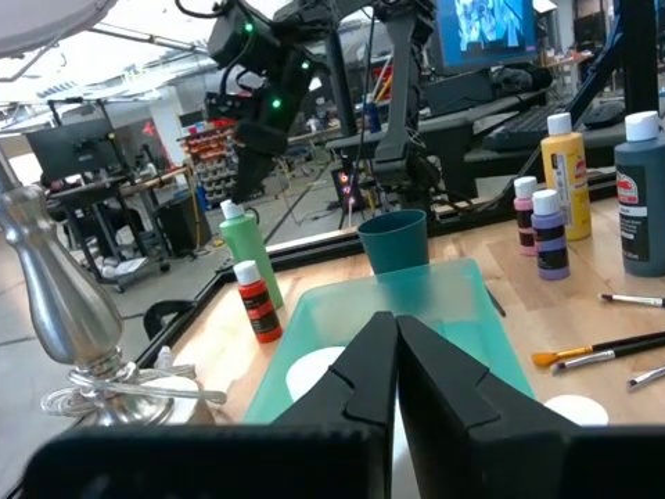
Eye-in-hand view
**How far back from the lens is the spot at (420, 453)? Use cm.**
Approximately 7.9 cm.

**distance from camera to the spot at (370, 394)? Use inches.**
Maybe 2.6 in.

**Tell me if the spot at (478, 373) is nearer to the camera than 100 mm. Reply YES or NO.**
YES.

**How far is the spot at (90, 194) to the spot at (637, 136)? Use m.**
About 3.744 m apart.

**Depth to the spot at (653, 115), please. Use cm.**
It's roughly 42.0 cm from the lens.

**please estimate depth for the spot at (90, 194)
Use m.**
3.485 m from the camera.

